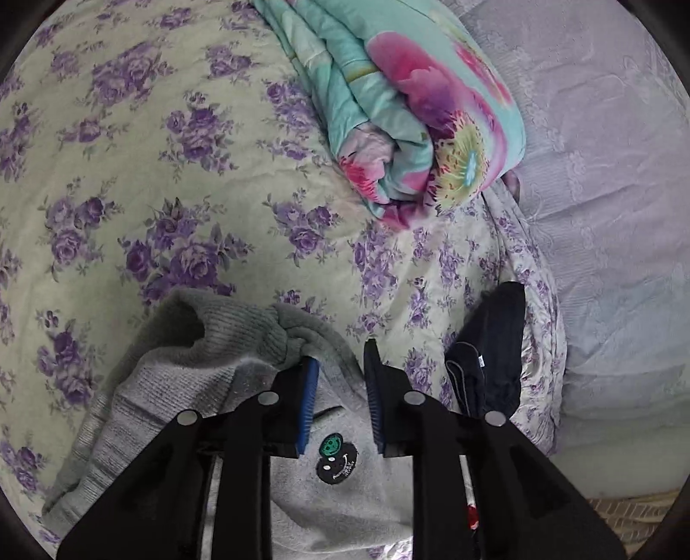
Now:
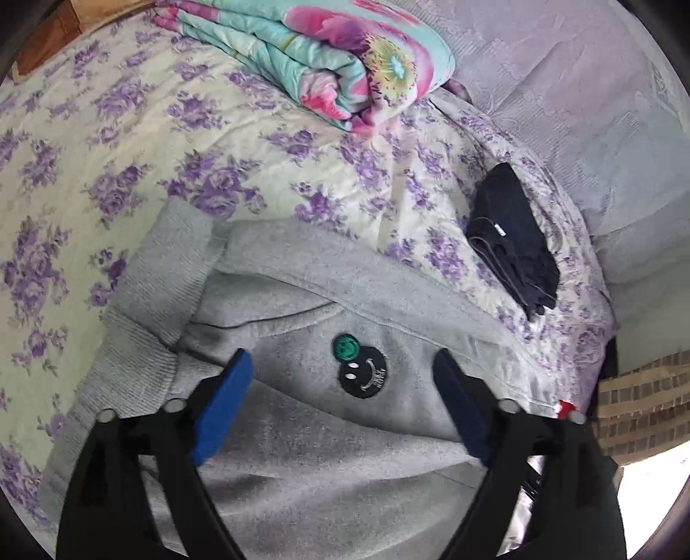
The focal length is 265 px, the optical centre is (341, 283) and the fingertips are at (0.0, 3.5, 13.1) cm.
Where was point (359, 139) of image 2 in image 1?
[384, 231]
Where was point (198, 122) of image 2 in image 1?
[198, 153]
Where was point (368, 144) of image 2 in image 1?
[392, 242]
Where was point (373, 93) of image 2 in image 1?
[427, 195]
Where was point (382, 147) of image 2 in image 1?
[405, 246]
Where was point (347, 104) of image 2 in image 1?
[391, 188]
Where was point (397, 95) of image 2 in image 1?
[452, 205]
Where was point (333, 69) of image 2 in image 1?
[395, 138]
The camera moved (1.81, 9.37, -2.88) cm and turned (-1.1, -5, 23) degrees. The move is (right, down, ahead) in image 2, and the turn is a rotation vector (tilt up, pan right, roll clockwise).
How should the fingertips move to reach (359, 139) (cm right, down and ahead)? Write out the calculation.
In image 1: (384, 231)
Lens distortion: too large to triangulate
Depth by eye ≈ 26.6 cm
Right of the camera ≈ 2.0 cm
Down from the camera ≈ -16.1 cm
Offset = (right, down, depth) - fingertips = (2.0, -16.1, 26.6) - (0.0, 3.5, 13.1) = (2.0, -19.6, 13.5) cm
Between the fingers? no
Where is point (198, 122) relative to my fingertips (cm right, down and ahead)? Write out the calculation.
In image 1: (198, 153)
Lens distortion: too large to triangulate
Depth by eye ≈ 17.3 cm
Right of the camera ≈ -12.4 cm
Down from the camera ≈ -13.9 cm
Offset = (right, down, depth) - fingertips = (-12.4, -13.9, 17.3) - (0.0, 3.5, 13.1) = (-12.4, -17.4, 4.2) cm
Between the fingers? no
